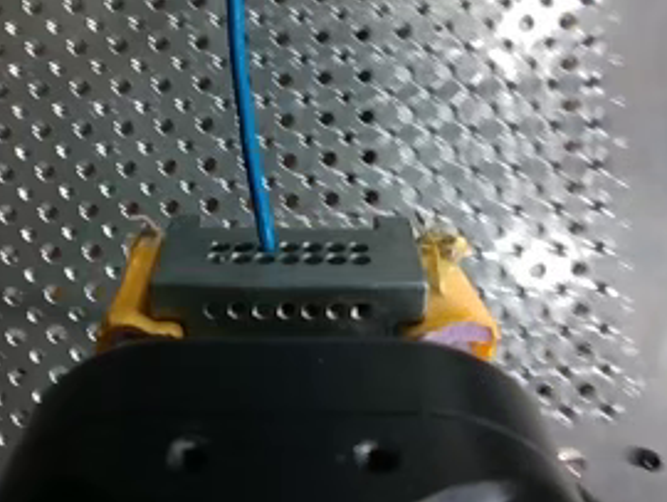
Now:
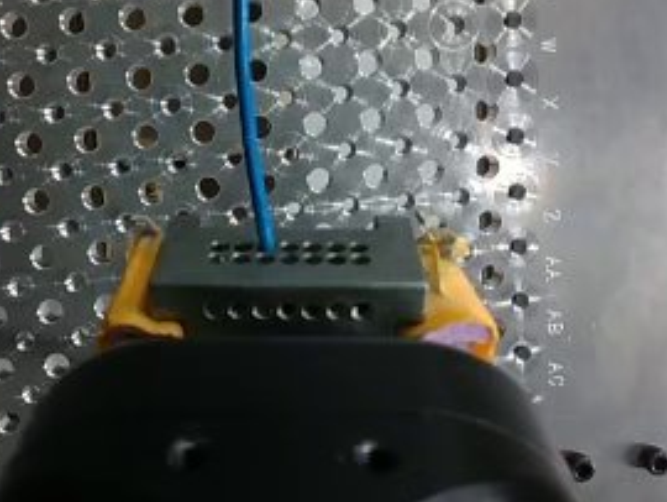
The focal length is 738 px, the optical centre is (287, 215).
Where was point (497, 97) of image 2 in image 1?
[583, 178]
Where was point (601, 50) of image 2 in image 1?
[658, 146]
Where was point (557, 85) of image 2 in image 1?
[626, 170]
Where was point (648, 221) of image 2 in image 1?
out of view
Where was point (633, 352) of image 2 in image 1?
out of view
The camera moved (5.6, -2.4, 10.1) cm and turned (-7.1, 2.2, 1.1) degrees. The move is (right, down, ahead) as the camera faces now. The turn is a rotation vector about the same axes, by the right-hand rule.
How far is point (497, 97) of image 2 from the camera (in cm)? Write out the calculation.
Same point in image 1: (583, 178)
Lens distortion: small
Corrected for the turn = (583, 178) rotated by (7.1, -2.2, -1.1) degrees = (553, 81)
Disparity in x = 553 − 497 = 56 px
Pixels from centre = 553 − 287 = 266 px
Depth = (focal length × move right − pixels from centre × move ahead) / disparity = (738 × 5.6 − 266 × 10.1) / 56 = (4132.8 − 2686.6) / 56 = 1446.2 / 56 = 25.8 cm
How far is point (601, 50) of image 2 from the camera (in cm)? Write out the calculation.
Same point in image 1: (658, 146)
Lens distortion: small
Corrected for the turn = (658, 146) rotated by (7.1, -2.2, -1.1) degrees = (628, 47)
Disparity in x = 628 − 601 = 27 px
Pixels from centre = 628 − 287 = 341 px
Depth = (focal length × move right − pixels from centre × move ahead) / disparity = (738 × 5.6 − 341 × 10.1) / 27 = (4132.8 − 3444.1) / 27 = 688.7 / 27 = 25.5 cm
